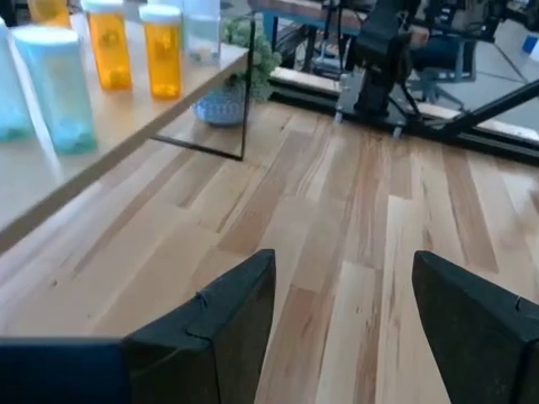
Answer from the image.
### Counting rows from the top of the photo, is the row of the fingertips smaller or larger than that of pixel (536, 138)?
larger

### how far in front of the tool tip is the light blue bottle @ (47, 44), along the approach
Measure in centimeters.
approximately 9.5cm

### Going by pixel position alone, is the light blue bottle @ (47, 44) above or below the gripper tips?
above

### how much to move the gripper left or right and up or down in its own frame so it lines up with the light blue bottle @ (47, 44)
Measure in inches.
left: 5.6in, up: 2.7in

